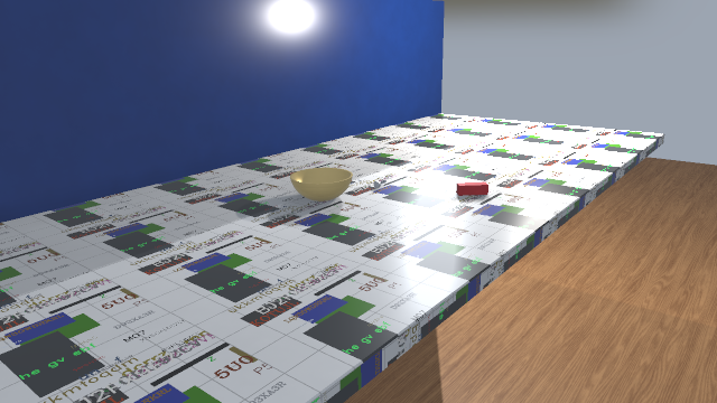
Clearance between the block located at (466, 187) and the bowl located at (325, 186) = 19.8 cm
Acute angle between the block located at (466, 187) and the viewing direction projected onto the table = 87 deg
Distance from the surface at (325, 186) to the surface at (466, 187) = 26.5 cm
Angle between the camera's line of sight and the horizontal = 18 deg
